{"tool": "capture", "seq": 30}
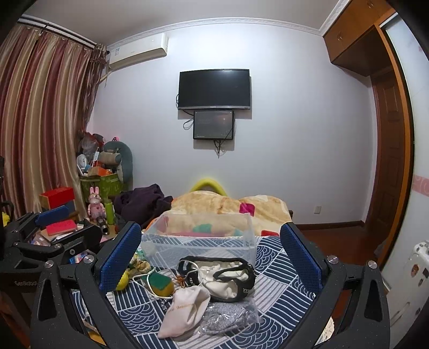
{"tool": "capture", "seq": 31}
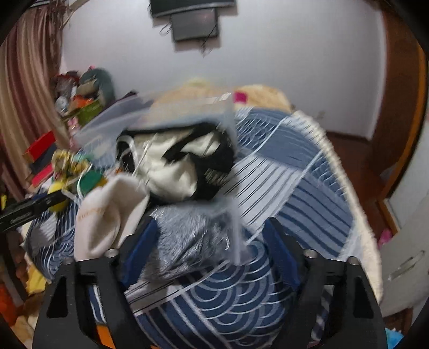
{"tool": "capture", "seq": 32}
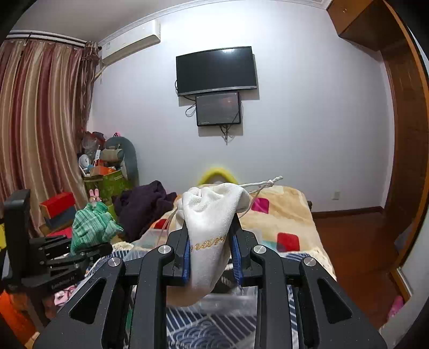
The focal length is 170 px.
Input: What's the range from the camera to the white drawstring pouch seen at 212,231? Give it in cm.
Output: 9 cm from the camera.
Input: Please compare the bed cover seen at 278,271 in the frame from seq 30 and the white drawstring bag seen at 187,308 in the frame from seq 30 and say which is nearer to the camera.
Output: Should be the white drawstring bag.
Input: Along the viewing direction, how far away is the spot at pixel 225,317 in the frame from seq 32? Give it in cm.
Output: I'd say 20 cm.
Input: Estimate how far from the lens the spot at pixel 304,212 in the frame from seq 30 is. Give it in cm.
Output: The spot at pixel 304,212 in the frame from seq 30 sits about 164 cm away.
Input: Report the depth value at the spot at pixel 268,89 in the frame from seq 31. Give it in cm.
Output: About 70 cm.
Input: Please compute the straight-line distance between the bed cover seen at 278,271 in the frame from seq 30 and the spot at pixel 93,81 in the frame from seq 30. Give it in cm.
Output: 266 cm or so.
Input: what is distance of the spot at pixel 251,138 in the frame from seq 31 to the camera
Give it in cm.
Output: It's roughly 22 cm from the lens.
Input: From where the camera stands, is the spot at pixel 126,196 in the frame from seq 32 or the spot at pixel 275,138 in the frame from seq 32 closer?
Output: The spot at pixel 126,196 in the frame from seq 32 is closer.
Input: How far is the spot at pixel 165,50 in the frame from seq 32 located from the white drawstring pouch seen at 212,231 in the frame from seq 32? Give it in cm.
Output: ~194 cm
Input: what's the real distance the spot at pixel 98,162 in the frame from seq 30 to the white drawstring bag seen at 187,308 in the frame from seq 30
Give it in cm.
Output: About 188 cm, straight-line.
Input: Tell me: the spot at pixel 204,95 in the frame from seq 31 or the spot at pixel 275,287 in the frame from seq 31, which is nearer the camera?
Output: The spot at pixel 275,287 in the frame from seq 31 is closest.
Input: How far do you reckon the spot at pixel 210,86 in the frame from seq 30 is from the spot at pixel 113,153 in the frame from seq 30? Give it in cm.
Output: It comes to 130 cm.
